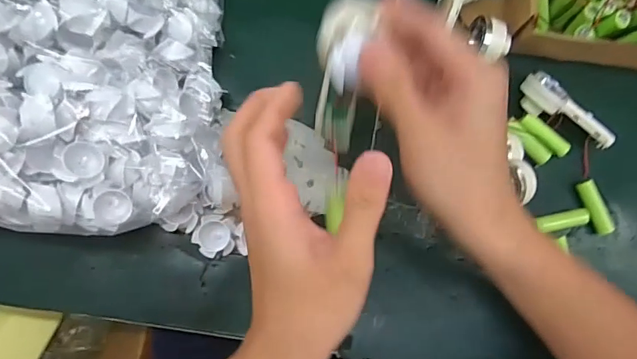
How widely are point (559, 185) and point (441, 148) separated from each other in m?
0.217

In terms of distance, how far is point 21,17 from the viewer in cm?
28.9

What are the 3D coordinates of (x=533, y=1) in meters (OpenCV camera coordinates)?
(0.172, -0.141, 0.354)

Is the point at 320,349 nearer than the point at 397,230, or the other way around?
the point at 320,349

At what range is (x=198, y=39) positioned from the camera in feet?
1.141

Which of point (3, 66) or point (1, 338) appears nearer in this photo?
point (3, 66)

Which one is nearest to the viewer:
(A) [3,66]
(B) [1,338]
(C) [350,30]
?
(C) [350,30]

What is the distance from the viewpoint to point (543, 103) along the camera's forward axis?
14.74 inches

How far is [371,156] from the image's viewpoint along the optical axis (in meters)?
0.223

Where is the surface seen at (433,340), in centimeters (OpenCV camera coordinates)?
(9.9, 13.8, 37.1)

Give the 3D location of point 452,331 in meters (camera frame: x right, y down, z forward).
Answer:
(0.116, 0.131, 0.372)

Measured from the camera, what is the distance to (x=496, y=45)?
0.373 m

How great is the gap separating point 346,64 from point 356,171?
63 millimetres

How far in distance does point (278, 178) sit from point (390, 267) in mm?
181

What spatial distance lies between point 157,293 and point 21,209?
0.110 meters

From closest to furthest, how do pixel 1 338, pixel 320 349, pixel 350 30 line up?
pixel 320 349, pixel 350 30, pixel 1 338

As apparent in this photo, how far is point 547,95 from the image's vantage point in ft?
1.216

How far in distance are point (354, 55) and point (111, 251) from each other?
0.809ft

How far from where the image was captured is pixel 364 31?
24.4 centimetres

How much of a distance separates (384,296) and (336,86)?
19.6 cm

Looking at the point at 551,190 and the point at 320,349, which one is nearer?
the point at 320,349

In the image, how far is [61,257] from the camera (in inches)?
14.06

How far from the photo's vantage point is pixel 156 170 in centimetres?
33.2
